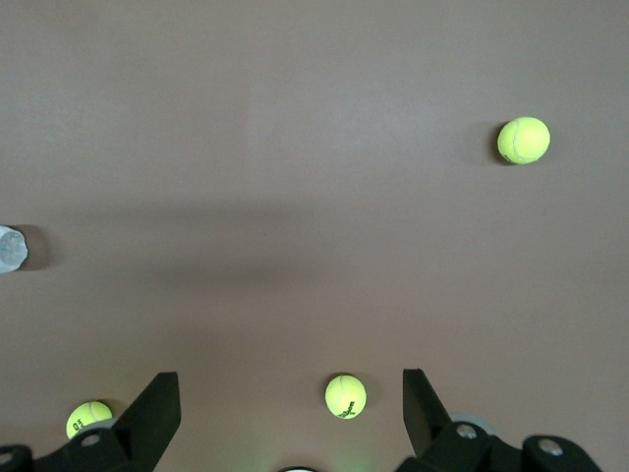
Looking through the camera, point (278, 177) is about 0.59 m away.
Judging by eye, point (446, 237) is 0.61 m from the camera.
As the crow flies, point (278, 177) to point (18, 215) is 0.43 m.
